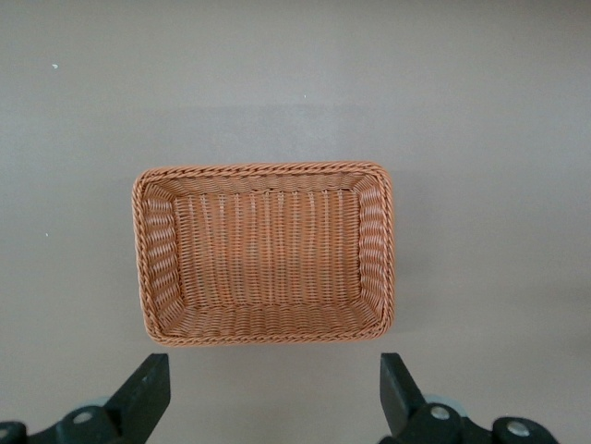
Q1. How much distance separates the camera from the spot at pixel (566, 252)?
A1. Somewhere near 54.7 cm.

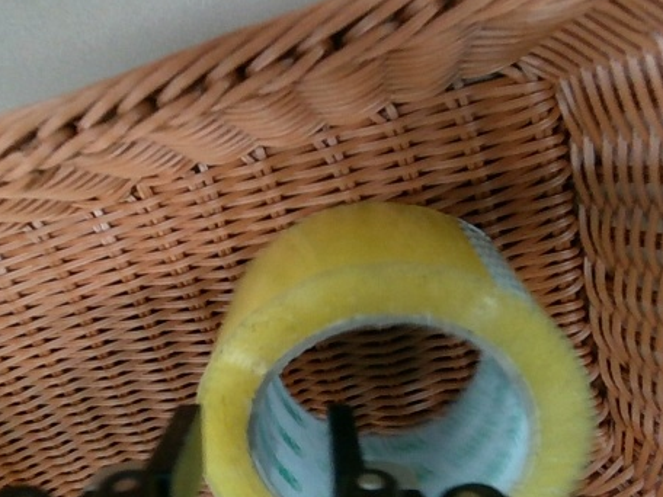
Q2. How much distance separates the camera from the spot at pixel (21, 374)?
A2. Somewhere near 22.2 cm.

